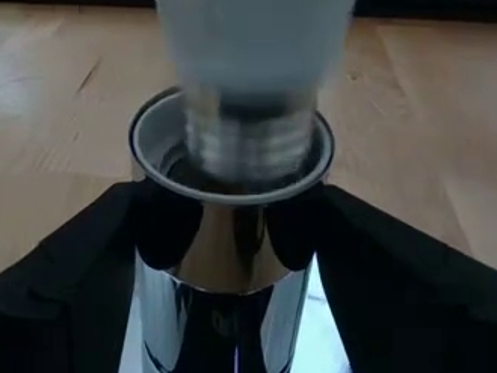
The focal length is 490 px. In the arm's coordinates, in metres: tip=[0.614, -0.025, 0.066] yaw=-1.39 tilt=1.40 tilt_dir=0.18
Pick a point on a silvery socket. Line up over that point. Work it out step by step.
Silvery socket: pixel (219, 260)
Going straight down, the gripper lands at: (214, 361)
Gap right in the image ≈ -0.003 m
Gap up in the image ≈ -0.023 m, after correcting for the viewing angle (in raw pixels, the point is above the landing spot)
Image right, in the arm's axes = (cos(yaw), sin(yaw)) = (cos(-1.39), sin(-1.39)) = (0.180, -0.984)
Image up, in the arm's axes = (-sin(yaw), cos(yaw)) = (0.984, 0.180)
Move = gap right * image right + gap up * image up = -0.003 * (0.180, -0.984) + (-0.023) * (0.984, 0.180) = (-0.023, -0.001) m
Target = tip + move = (0.614, -0.025) + (-0.023, -0.001) = (0.591, -0.026) m
Length of the move = sqrt((-0.023)^2 + (-0.001)^2) = 0.023 m
Lined up already (within 0.02 m)? 0.023 >= 0.02, so no
